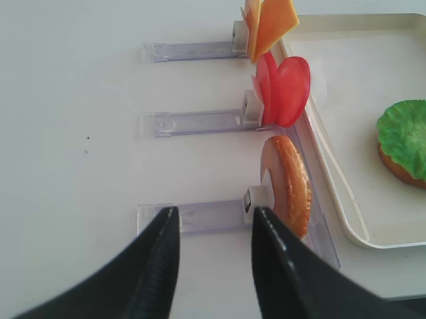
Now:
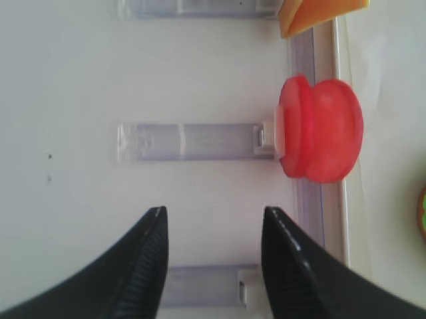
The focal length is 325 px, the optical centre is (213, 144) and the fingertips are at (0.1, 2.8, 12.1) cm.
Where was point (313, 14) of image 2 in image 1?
[267, 39]
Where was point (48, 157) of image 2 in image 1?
[86, 138]
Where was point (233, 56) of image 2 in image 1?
[221, 77]
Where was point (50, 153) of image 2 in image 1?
[88, 136]
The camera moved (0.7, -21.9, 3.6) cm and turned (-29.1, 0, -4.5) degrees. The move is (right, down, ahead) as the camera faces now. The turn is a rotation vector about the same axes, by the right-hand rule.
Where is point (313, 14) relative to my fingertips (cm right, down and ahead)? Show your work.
Match in image 1: (267, 39)
Lens distortion: small
Corrected for the turn = (267, 39) rotated by (29.1, 0, 4.5) degrees = (308, -197)
Parallax in y = -197 - 14 = -211 px
Pixels from centre = -197 - 144 = -341 px
Depth = (focal length · move down - pixels from centre · move ahead) / parallax = (325 · (-21.9) - (-341) · 3.6) / (-211) = (-7117.5 - (-1227.6)) / (-211) = -5889.9 / (-211) = 27.9 cm
Right of the camera ≈ 8.4 cm
Down from the camera ≈ -11.1 cm
Offset = (right, down, depth) - fingertips = (8.4, -11.1, 27.9) - (0.1, 2.8, 12.1) = (8.3, -13.9, 15.8) cm
Between the fingers? no
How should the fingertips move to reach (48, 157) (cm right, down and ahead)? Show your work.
Match in image 1: (86, 138)
Lens distortion: small
Corrected for the turn = (86, 138) rotated by (29.1, 0, 4.5) degrees = (73, -57)
Parallax in y = -57 - 157 = -214 px
Pixels from centre = -57 - 144 = -201 px
Depth = (focal length · move down - pixels from centre · move ahead) / parallax = (325 · (-21.9) - (-201) · 3.6) / (-214) = (-7117.5 - (-723.6)) / (-214) = -6393.9 / (-214) = 29.9 cm
Right of the camera ≈ -15.0 cm
Down from the camera ≈ 1.1 cm
Offset = (right, down, depth) - fingertips = (-15.0, 1.1, 29.9) - (0.1, 2.8, 12.1) = (-15.1, -1.7, 17.8) cm
Between the fingers? no
